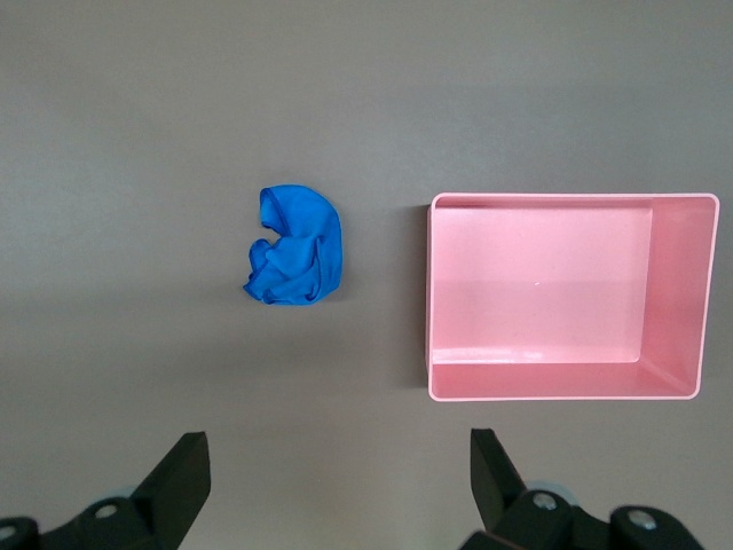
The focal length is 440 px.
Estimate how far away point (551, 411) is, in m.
0.631
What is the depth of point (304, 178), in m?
0.586
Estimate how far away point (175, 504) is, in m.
0.124
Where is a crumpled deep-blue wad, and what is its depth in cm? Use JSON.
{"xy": [296, 261], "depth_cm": 56.4}
